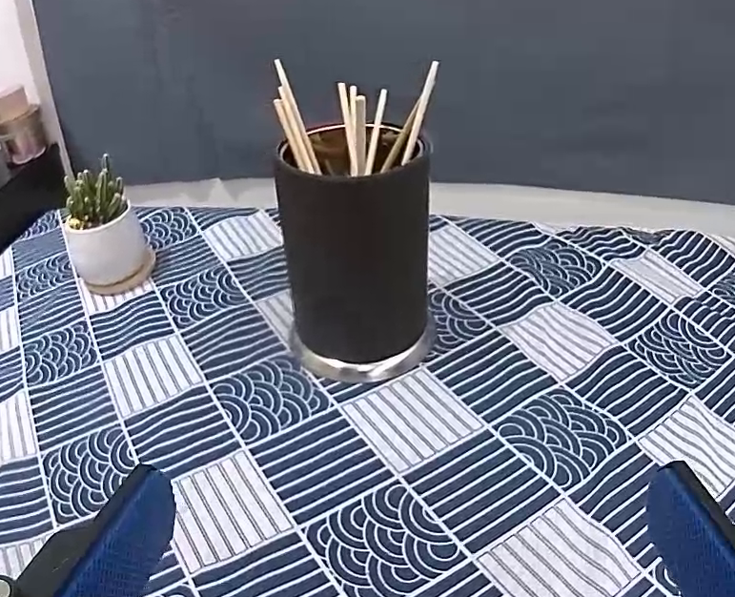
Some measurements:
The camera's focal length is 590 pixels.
From the camera's viewpoint, the farther of point 152,217 and point 438,365 is point 152,217.
The camera is separated from point 635,216 by 65.8 centimeters.
The straight-line distance between point 700,470 and point 152,217 is 62.0 centimeters.
Point 464,121 is at a depth of 63.3 centimeters.
For point 700,470 versus point 275,251, closer to the camera is point 700,470.
Straight-line distance, point 635,216 to point 464,121: 23.9 centimeters.
Point 152,104 lies at roughly 68.4 centimeters from the camera.
